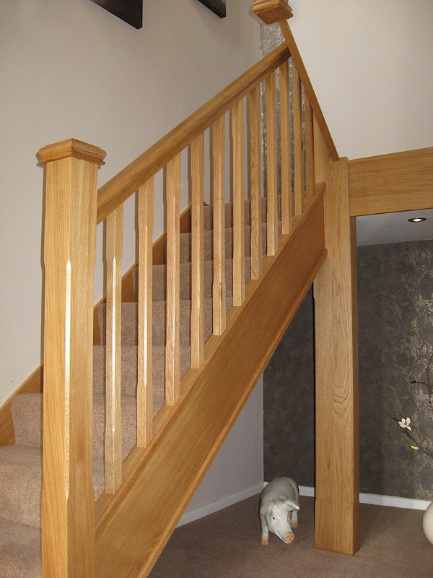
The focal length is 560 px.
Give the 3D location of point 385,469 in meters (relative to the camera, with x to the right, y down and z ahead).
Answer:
(1.09, 1.17, 3.62)

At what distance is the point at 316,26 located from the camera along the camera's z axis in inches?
95.7

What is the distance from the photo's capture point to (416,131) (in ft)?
9.26

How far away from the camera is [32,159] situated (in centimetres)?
247

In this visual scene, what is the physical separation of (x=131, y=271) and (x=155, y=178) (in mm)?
581

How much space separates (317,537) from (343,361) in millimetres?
883

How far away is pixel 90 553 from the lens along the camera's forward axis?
1322 mm

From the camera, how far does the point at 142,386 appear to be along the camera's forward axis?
59.8 inches

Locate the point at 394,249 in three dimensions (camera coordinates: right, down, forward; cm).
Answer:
(118, -26, 371)

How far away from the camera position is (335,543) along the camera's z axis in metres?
2.73

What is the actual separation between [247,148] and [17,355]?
2500mm

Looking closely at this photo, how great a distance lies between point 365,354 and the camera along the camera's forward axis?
147 inches

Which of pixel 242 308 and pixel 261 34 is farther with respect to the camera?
pixel 261 34

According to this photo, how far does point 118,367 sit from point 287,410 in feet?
9.03

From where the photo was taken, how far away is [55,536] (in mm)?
1262

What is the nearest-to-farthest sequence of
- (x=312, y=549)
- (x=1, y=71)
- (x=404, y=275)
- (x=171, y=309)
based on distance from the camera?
1. (x=171, y=309)
2. (x=1, y=71)
3. (x=312, y=549)
4. (x=404, y=275)

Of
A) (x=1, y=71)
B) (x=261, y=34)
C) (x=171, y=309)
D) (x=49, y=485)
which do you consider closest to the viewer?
(x=49, y=485)

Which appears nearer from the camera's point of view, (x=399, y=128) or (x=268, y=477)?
(x=399, y=128)

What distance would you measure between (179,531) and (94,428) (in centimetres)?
151

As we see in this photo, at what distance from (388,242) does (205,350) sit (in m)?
2.24

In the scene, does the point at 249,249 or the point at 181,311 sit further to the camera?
the point at 249,249

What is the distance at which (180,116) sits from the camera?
3512 mm

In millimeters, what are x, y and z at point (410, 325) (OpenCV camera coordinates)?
(1256, 236, 3635)
